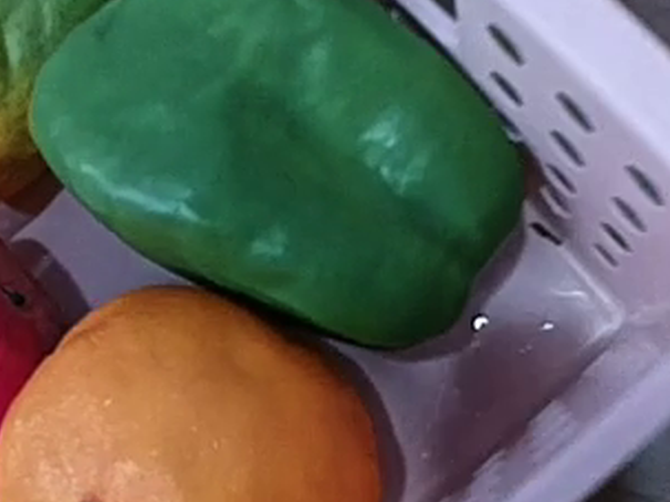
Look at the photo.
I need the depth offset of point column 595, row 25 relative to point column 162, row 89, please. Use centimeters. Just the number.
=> -4
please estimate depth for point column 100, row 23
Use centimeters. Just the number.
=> 13
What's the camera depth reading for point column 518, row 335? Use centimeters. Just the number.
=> 16
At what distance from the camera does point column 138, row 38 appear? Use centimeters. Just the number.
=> 13
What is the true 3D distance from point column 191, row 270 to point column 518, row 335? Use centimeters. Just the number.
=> 8
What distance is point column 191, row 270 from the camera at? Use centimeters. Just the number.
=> 13
